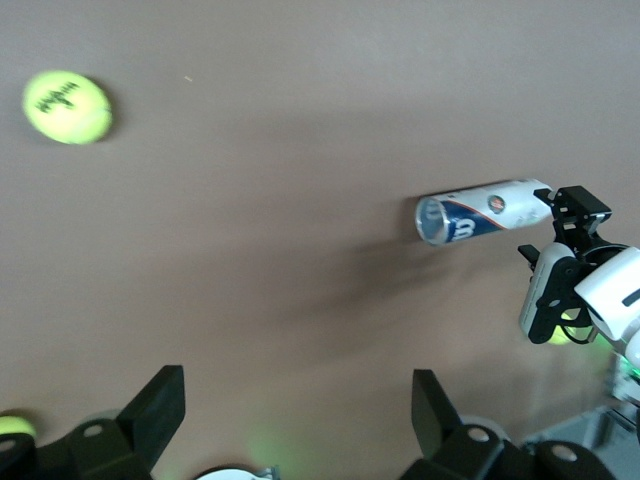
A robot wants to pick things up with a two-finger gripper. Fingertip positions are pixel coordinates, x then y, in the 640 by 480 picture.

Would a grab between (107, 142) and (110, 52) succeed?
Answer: No

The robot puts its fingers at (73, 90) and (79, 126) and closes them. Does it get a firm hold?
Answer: No

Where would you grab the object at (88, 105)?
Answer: [[57, 60], [84, 152]]

